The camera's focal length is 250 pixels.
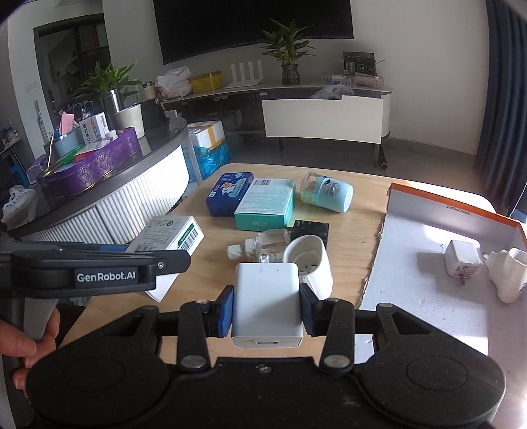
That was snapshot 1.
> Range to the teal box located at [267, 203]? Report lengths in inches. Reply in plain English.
The estimated depth of the teal box located at [267, 203] from the camera is 13.0 in.
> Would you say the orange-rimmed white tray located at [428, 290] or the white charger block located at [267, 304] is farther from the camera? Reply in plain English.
When the orange-rimmed white tray located at [428, 290] and the white charger block located at [267, 304] are compared by camera distance, the farther is the orange-rimmed white tray.
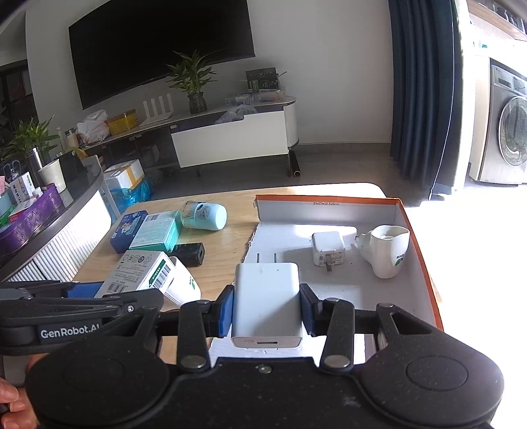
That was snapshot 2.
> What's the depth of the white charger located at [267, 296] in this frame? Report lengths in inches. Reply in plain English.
The depth of the white charger located at [267, 296] is 4.8 in.
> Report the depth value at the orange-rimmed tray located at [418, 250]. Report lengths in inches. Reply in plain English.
Seen from the camera, the orange-rimmed tray located at [418, 250] lies at a depth of 9.7 in.
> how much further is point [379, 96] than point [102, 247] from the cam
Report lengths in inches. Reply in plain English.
Point [379, 96] sits deeper in the scene than point [102, 247], by 35.0 in.
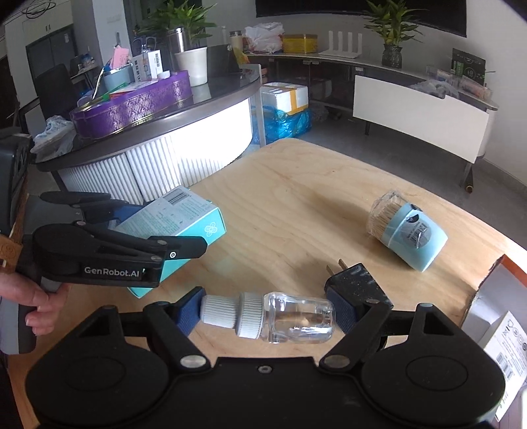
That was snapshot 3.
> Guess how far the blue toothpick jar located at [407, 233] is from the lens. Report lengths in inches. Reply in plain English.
In camera coordinates, the blue toothpick jar located at [407, 233] has a depth of 6.9 in.
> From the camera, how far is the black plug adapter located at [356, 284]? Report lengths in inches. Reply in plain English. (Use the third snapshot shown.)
From the lens, the black plug adapter located at [356, 284] is about 6.5 in away.
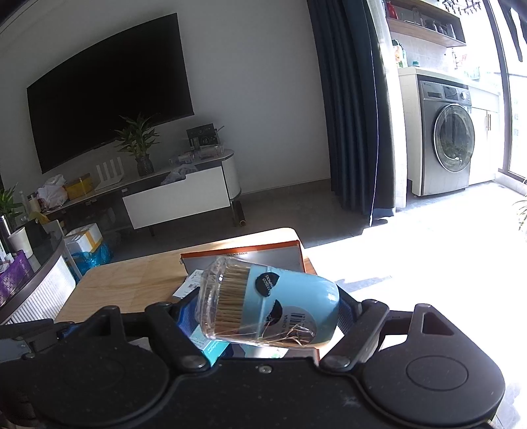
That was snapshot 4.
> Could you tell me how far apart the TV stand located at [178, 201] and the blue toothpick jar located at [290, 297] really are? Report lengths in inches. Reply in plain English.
The real-world distance between the TV stand located at [178, 201] and the blue toothpick jar located at [290, 297] is approximately 49.7 in.
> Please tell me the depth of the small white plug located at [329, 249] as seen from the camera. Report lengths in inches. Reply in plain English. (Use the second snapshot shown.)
Relative to the camera, the small white plug located at [329, 249] sits at a depth of 11.5 in.
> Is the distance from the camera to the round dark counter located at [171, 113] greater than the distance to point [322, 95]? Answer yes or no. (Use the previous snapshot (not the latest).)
No
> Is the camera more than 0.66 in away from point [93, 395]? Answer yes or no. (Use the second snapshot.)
Yes
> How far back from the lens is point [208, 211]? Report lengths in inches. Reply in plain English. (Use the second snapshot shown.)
Seen from the camera, point [208, 211] lies at a depth of 15.0 in.
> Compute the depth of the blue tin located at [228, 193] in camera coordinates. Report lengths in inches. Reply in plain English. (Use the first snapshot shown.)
Seen from the camera, the blue tin located at [228, 193] lies at a depth of 14.3 in.
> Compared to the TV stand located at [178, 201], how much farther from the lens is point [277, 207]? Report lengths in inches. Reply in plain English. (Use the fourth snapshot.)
The extra depth of point [277, 207] over the TV stand located at [178, 201] is 15.6 in.
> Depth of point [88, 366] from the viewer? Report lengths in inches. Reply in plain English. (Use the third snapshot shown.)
The photo places point [88, 366] at a depth of 1.8 in.
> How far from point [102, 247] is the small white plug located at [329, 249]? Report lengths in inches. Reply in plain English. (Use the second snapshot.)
The distance from the small white plug located at [329, 249] to point [102, 247] is 16.6 in.
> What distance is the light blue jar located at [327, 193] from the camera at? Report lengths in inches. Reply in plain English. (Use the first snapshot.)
In camera coordinates, the light blue jar located at [327, 193] has a depth of 12.9 in.
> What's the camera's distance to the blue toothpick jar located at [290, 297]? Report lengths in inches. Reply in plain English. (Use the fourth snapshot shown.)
The estimated depth of the blue toothpick jar located at [290, 297] from the camera is 4.2 in.
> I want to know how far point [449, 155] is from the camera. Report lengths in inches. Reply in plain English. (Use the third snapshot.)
The camera depth at point [449, 155] is 41.0 in.
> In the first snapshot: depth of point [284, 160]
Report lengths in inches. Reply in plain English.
The depth of point [284, 160] is 54.4 in.
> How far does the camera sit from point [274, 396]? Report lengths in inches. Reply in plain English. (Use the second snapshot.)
The depth of point [274, 396] is 1.8 in.
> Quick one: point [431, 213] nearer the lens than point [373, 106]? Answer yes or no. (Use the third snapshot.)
Yes
